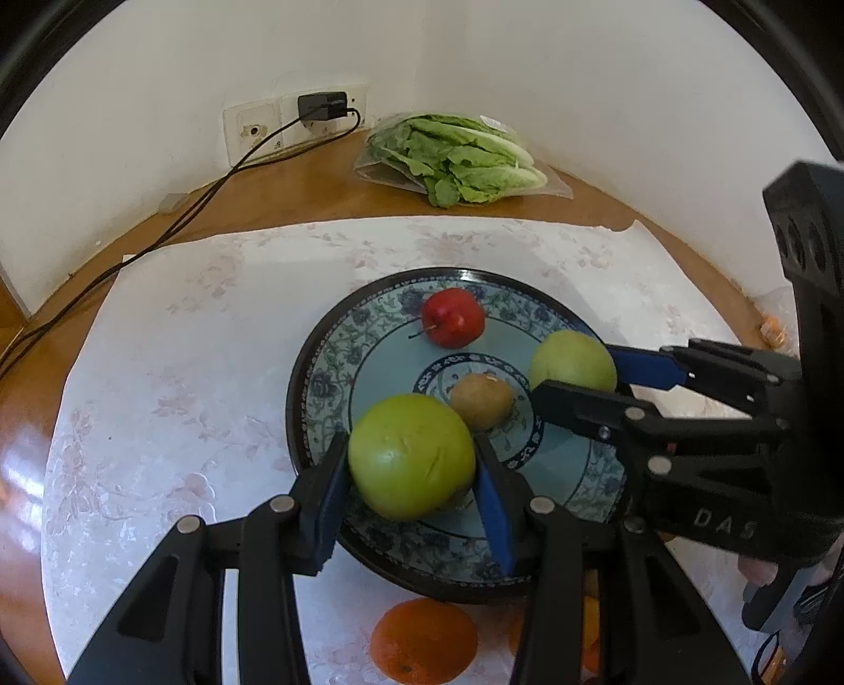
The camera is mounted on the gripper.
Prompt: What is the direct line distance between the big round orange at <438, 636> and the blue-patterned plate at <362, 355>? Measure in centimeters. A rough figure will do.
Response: About 13 cm

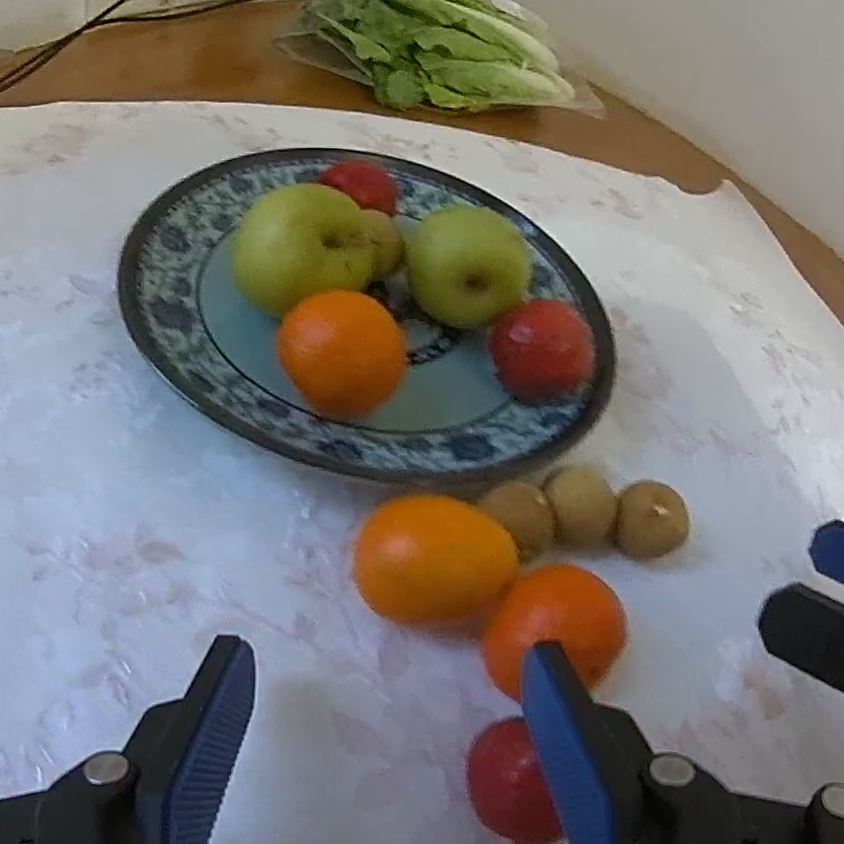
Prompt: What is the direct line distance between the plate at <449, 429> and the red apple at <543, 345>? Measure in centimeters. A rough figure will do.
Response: About 4 cm

